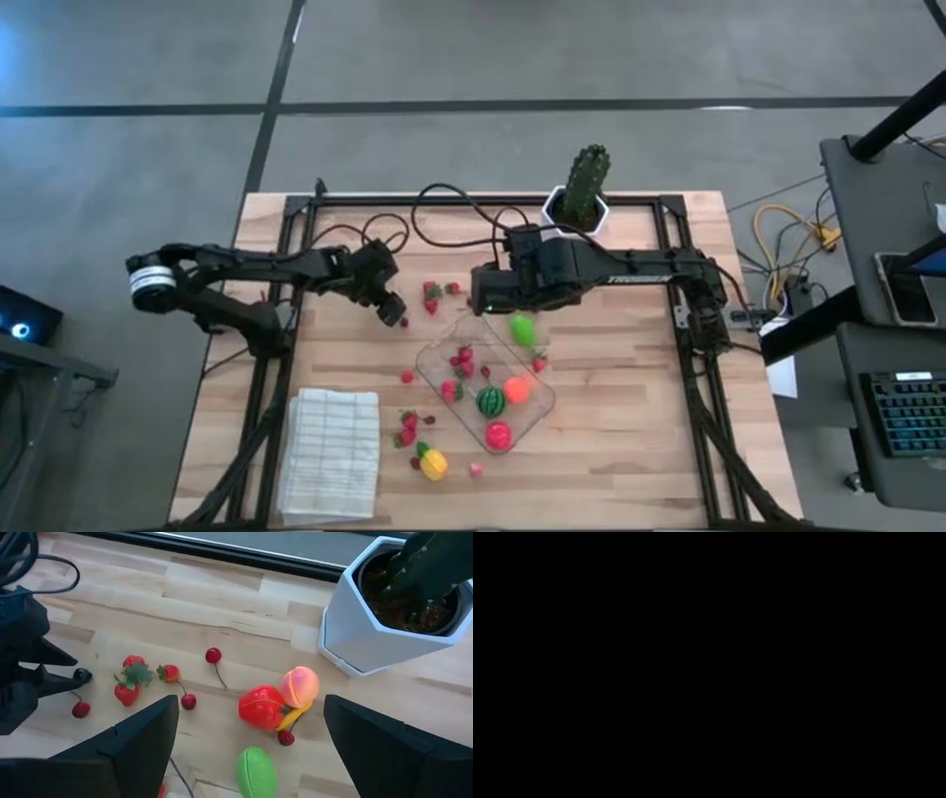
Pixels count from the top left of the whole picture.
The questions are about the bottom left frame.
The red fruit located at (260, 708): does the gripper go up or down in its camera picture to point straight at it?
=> Down.
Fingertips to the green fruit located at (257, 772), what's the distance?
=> Approximately 21.1 centimetres.
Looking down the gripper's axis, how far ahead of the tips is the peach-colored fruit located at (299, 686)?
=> Approximately 19.5 centimetres.
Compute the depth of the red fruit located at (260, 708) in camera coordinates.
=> Approximately 30.7 centimetres.
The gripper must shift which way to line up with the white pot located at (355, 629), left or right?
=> Right.
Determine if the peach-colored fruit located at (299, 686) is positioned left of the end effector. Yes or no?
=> No.
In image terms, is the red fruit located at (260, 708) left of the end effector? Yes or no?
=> No.
